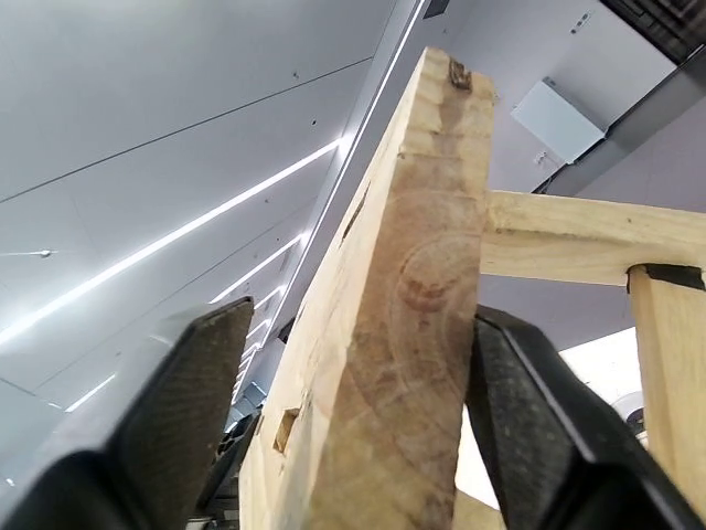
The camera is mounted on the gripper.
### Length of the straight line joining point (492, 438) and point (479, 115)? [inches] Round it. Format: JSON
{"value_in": 4}

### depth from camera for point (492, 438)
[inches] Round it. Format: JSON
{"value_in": 3}

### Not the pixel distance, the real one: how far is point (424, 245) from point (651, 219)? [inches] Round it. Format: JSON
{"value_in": 5}

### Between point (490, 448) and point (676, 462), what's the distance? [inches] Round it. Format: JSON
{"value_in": 4}

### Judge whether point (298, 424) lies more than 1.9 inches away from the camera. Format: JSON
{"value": true}

